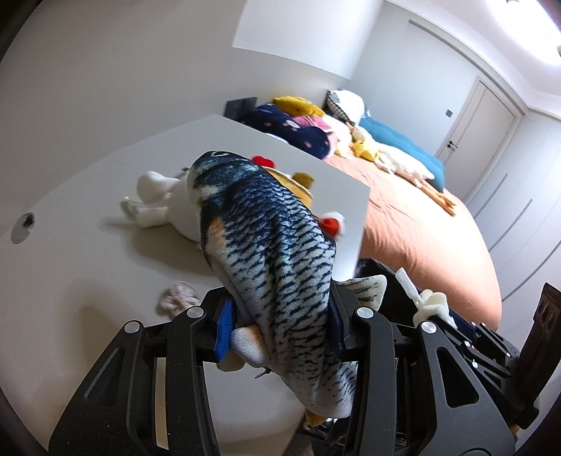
Q1. I'd like the distance from the camera to the blue-and-silver plush fish located at (267, 239). Use inches.
A1. Somewhere near 3.7 inches.

Q2. how far apart pixel (413, 92) and pixel (189, 264)
Use inches.
A2. I'd say 124.6 inches.

Q3. Order pixel (189, 264) and pixel (204, 228) by distance to the camera: which is closest?
A3. Pixel (204, 228), it seems.

Q4. Using depth, how far is the blue-and-silver plush fish located at (267, 239) from pixel (204, 228)? Use inches.
A4. I'd say 1.2 inches.

Q5. From the viewpoint of this shot, is pixel (425, 100) under 60 inches away? (yes/no)
A5. No

